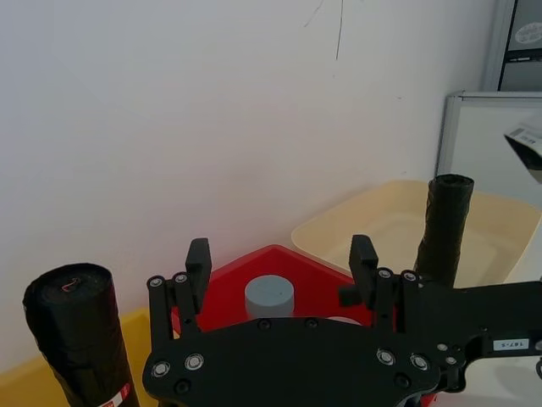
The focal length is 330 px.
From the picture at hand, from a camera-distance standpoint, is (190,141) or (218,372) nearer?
(218,372)

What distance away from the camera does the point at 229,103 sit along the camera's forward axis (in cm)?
38.2

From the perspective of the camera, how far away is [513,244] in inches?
20.81

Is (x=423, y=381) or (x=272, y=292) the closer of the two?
(x=423, y=381)

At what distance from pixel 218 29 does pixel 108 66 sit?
127 millimetres

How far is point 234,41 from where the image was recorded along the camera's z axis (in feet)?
1.207

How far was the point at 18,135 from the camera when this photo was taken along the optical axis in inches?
9.81

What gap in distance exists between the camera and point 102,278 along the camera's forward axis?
0.221 metres

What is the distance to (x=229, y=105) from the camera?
0.384 metres

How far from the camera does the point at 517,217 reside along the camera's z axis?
52.3cm

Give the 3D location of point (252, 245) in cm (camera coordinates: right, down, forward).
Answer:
(-2.4, 5.7, 46.6)

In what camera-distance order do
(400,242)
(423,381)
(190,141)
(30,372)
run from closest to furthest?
(423,381) → (30,372) → (190,141) → (400,242)

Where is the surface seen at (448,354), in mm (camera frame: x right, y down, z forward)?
(103, 87, 191)

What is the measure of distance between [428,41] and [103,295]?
737mm

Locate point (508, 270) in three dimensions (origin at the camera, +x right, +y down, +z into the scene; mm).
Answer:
(334, 92, 462)

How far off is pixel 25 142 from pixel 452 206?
404mm

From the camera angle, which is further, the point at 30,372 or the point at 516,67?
the point at 516,67

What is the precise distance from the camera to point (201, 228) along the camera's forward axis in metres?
0.396

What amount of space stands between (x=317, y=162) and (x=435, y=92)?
0.419 m

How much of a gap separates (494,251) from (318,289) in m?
0.332

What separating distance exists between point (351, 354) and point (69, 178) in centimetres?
27.2

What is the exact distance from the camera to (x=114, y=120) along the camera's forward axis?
299mm

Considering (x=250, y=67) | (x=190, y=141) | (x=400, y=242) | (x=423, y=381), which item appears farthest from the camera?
(x=400, y=242)
